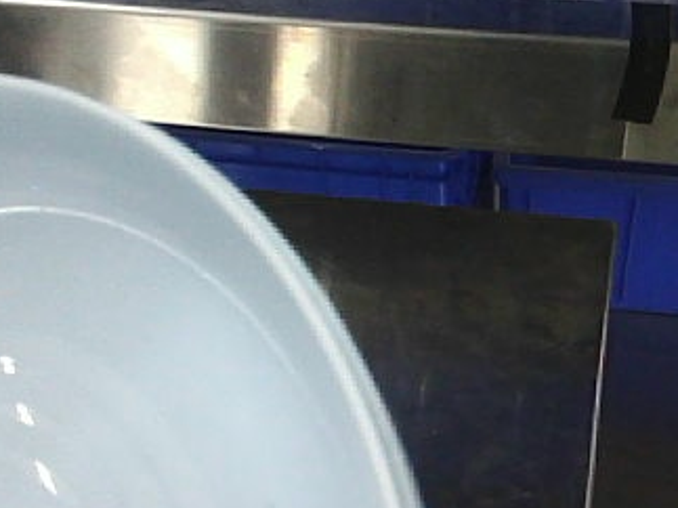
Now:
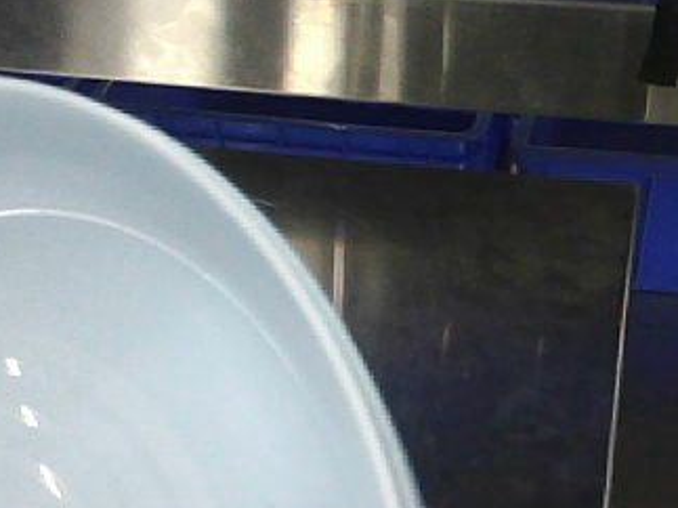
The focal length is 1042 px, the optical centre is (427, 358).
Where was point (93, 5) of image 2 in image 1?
[46, 39]
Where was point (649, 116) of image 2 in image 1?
[626, 153]
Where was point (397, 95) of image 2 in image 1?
[367, 132]
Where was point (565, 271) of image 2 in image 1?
[540, 316]
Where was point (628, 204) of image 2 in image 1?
[606, 243]
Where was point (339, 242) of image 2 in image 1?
hidden
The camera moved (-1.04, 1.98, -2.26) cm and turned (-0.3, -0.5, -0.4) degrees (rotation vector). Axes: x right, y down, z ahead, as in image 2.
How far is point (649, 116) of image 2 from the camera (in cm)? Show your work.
Match in image 1: (626, 153)
Lens distortion: small
Corrected for the turn = (626, 153) rotated by (0.3, 0.5, 0.4) degrees = (637, 148)
Disparity in y = 148 - 116 = 32 px
Pixels from centre = 148 - 358 = -210 px
Depth = (focal length × move down - pixels from centre × move ahead) / disparity = (1042 × 1.98 - (-210) × (-2.26)) / 32 = (2063.16 - 474.6) / 32 = 1588.56 / 32 = 49.6 cm
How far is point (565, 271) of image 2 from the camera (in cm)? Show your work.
Match in image 1: (540, 316)
Lens distortion: small
Corrected for the turn = (540, 316) rotated by (0.3, 0.5, 0.4) degrees = (550, 311)
Disparity in y = 311 - 271 = 40 px
Pixels from centre = 311 - 358 = -47 px
Depth = (focal length × move down - pixels from centre × move ahead) / disparity = (1042 × 1.98 - (-47) × (-2.26)) / 40 = (2063.16 - 106.22) / 40 = 1956.94 / 40 = 48.9 cm
